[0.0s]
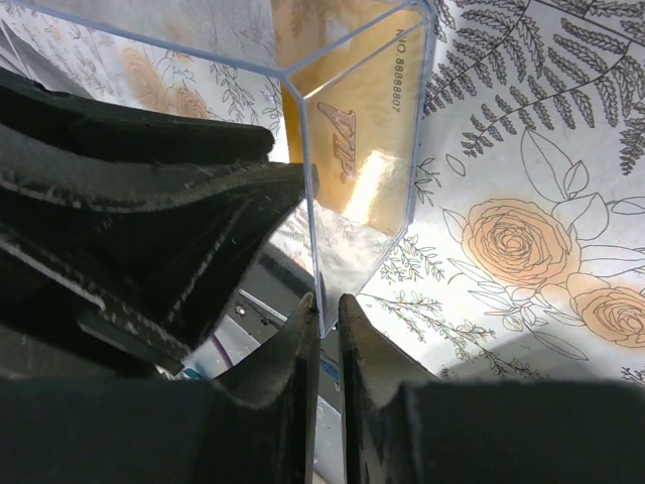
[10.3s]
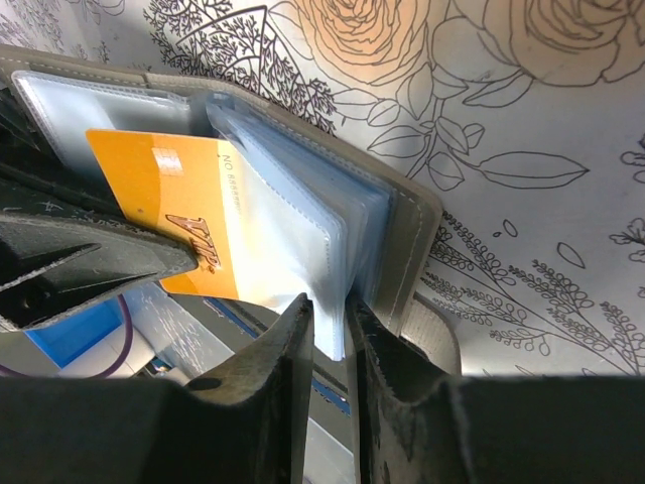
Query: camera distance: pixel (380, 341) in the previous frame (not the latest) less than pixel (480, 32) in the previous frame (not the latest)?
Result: yes
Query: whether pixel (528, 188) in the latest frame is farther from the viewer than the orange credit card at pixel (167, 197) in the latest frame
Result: no
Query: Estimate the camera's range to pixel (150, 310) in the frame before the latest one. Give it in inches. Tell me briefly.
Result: Pixel (150, 310) in the frame before the latest one sits 5.0 inches from the camera.
